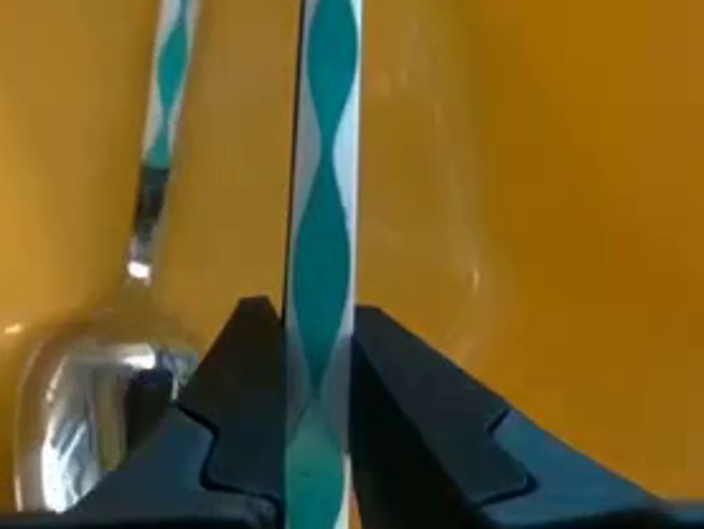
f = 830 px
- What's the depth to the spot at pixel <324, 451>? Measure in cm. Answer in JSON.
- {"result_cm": 9}
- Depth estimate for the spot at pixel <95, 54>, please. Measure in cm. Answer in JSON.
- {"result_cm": 15}
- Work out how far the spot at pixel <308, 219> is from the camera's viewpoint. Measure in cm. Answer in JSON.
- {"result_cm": 9}
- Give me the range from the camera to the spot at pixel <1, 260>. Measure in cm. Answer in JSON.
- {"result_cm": 15}
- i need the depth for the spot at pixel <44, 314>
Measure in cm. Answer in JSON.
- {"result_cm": 15}
